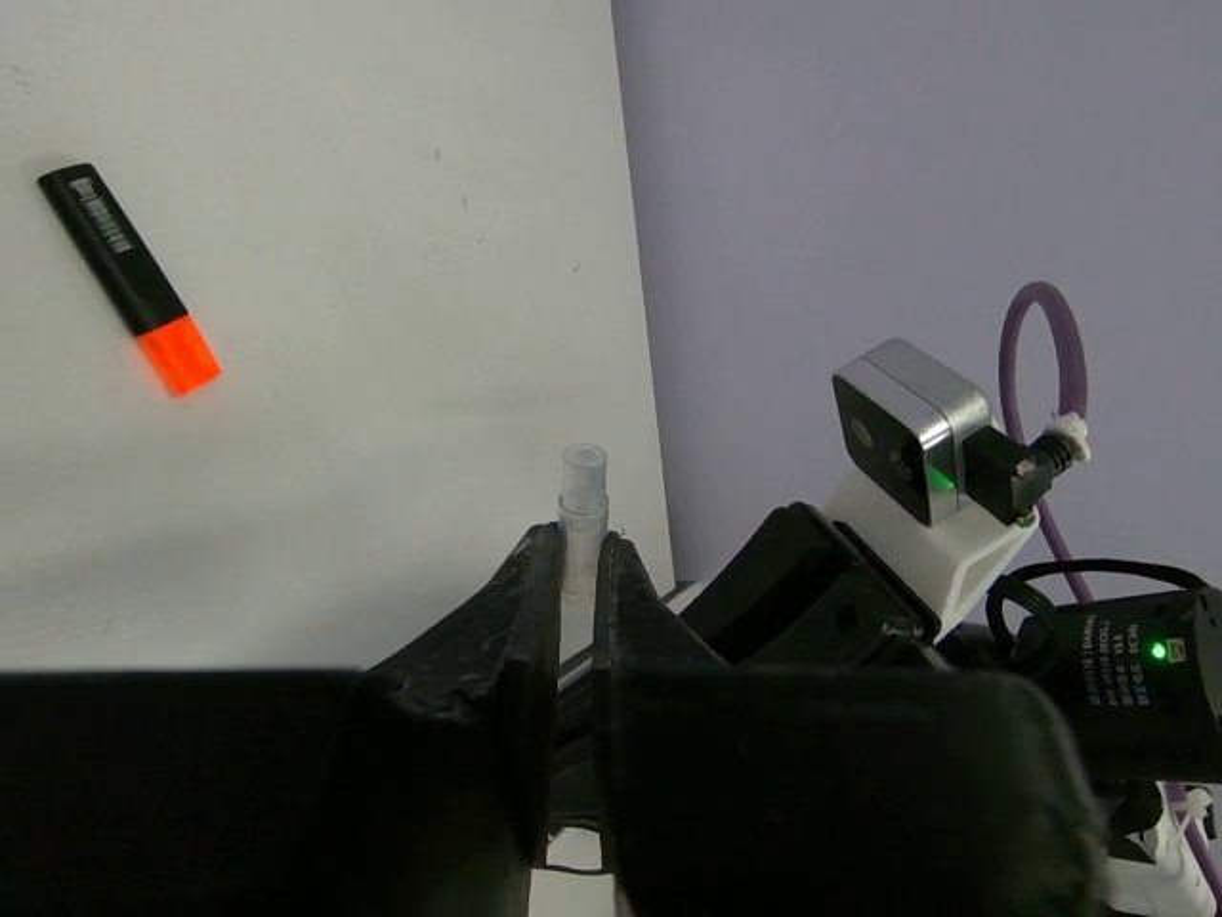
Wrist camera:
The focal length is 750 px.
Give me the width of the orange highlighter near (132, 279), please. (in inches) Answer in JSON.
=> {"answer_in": 1.0}
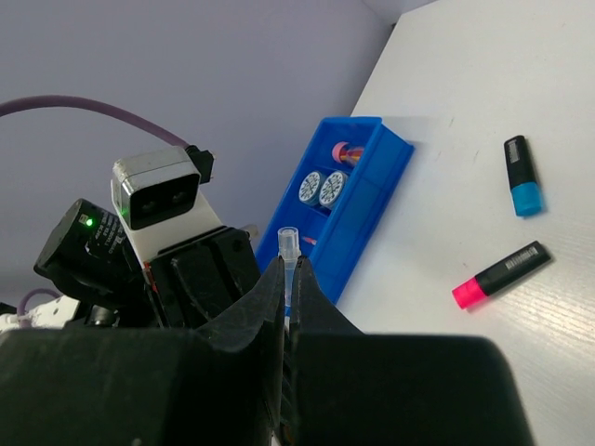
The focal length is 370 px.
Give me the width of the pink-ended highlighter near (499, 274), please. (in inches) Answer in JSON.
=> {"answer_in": 1.1}
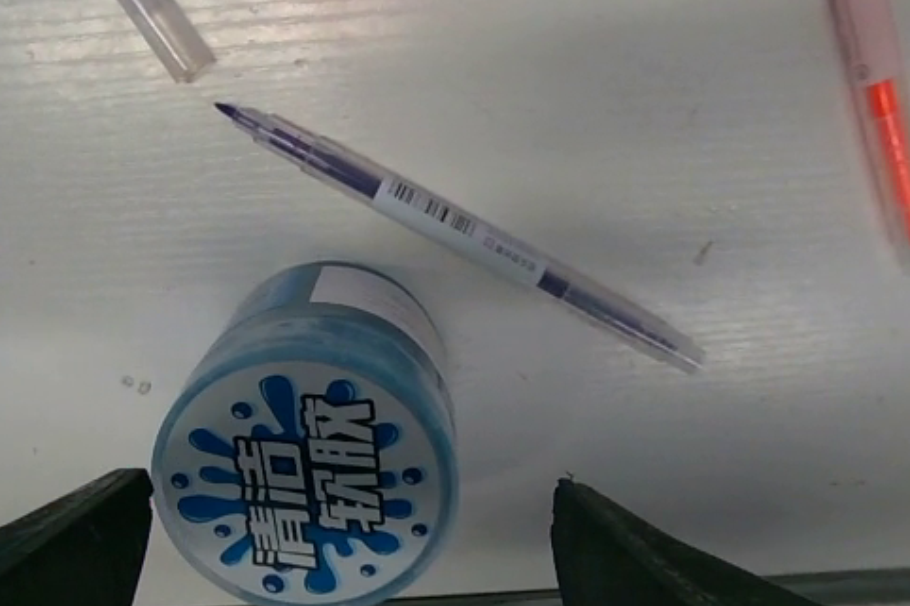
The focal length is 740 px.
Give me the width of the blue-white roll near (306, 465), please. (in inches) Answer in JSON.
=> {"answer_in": 2.3}
